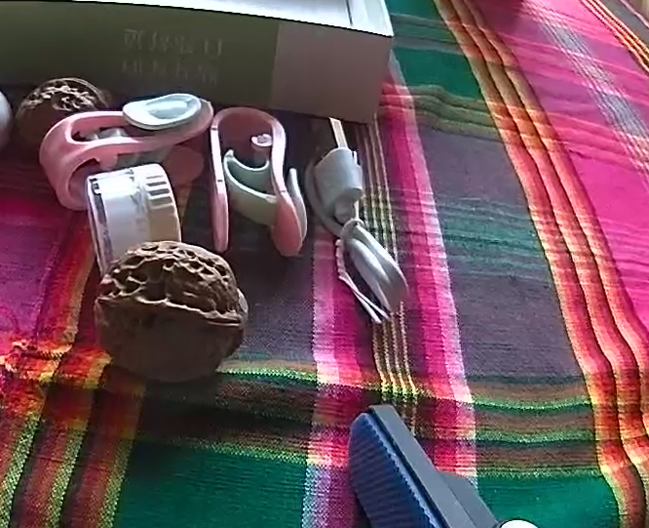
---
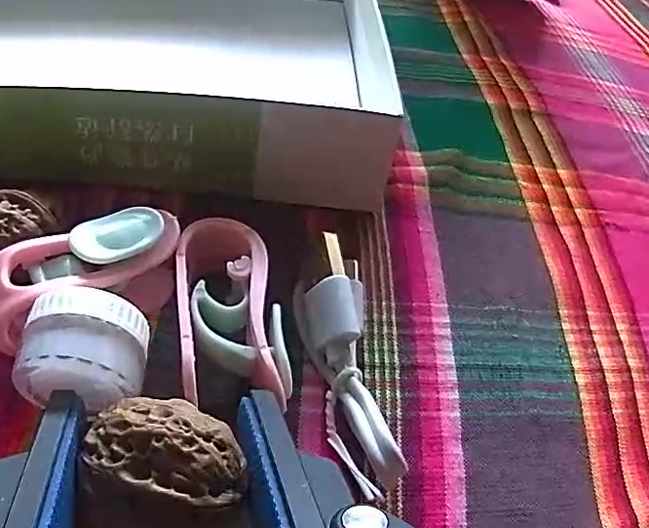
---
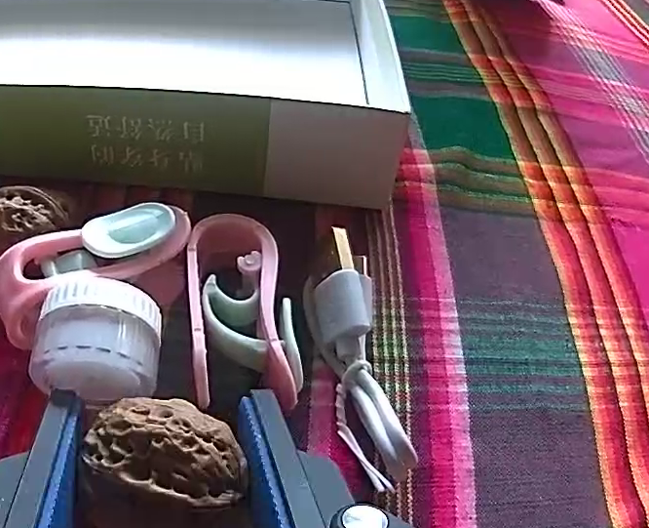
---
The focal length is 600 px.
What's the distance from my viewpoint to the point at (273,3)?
The point at (273,3) sits about 10.4 inches away.

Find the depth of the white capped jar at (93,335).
4.3 inches.

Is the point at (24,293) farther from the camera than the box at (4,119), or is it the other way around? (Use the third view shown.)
Farther: the box at (4,119)

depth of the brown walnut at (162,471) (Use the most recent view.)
That's 3.8 inches.

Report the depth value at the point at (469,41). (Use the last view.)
Roughly 10.7 inches.

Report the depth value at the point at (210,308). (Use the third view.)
Its depth is about 5.1 inches.

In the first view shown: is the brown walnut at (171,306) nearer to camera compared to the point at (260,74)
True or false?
True.

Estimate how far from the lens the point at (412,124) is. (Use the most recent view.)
That's 8.5 inches.

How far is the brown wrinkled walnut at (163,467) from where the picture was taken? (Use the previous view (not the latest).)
Close to 3.8 inches.

